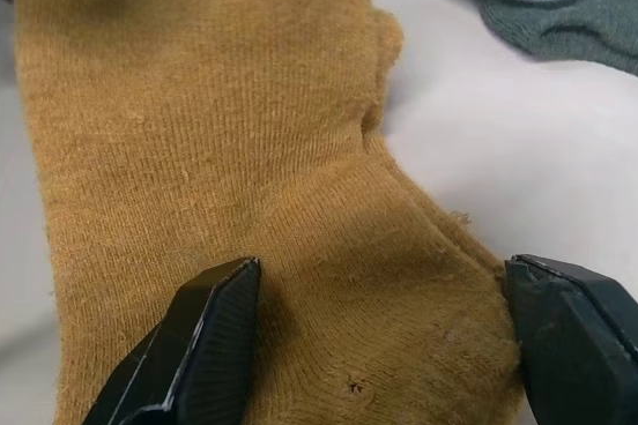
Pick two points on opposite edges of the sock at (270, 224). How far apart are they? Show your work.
True size: about 8.7 cm
Opposite edges: (50, 243), (438, 210)
Size in pixels = sqrt((438 - 50)^2 + (243 - 210)^2) = 389 px
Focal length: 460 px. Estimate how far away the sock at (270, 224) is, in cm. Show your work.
Distance from the camera = focal length * true size / size in pixels = 460 * 8.7 / 389 = 10.3 cm
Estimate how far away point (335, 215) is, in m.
0.109
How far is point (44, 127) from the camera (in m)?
0.102
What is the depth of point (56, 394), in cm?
9.2
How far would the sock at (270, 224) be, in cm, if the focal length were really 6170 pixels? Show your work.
Distance from the camera = focal length * true size / size in pixels = 6170 * 8.7 / 389 = 138.0 cm
